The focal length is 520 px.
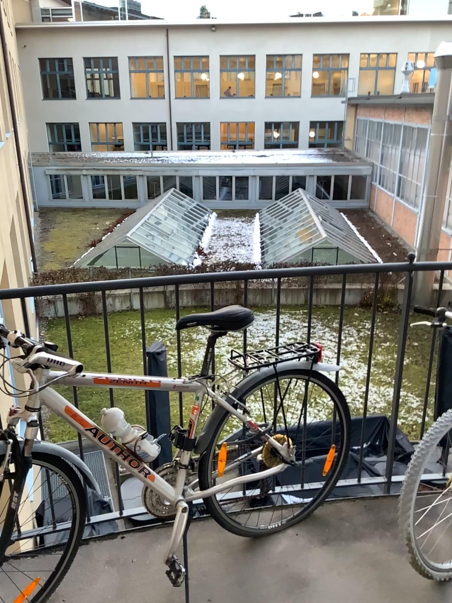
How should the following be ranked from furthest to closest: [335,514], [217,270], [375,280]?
[335,514]
[375,280]
[217,270]

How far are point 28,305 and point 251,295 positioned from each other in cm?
77

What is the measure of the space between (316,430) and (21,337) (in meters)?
1.23

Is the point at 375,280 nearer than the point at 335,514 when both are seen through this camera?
Yes

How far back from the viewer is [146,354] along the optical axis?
1.70 m

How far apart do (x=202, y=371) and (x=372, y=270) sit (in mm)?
746

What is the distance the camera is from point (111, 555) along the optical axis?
1.93 m

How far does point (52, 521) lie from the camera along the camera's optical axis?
1.74 metres

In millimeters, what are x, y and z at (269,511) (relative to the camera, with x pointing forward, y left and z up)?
(2121, -176, -852)

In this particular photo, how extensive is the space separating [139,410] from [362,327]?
3.03ft

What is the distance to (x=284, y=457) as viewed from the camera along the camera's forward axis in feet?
6.74

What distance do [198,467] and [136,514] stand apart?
0.40 metres

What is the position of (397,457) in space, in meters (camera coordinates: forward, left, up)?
(2.26, -0.74, -0.67)

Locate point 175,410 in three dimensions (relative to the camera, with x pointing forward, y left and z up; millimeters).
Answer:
(1772, 170, -371)

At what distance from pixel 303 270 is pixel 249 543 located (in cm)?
105

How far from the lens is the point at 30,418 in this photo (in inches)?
59.6

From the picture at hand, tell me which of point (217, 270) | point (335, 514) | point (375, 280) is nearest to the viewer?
point (217, 270)

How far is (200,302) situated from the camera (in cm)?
187

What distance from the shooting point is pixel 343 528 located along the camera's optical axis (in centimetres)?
206

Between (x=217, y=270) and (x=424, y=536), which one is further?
(x=424, y=536)

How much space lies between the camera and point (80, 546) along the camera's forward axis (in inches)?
75.5

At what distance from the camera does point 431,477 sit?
5.69ft

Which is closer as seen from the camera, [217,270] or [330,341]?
[217,270]
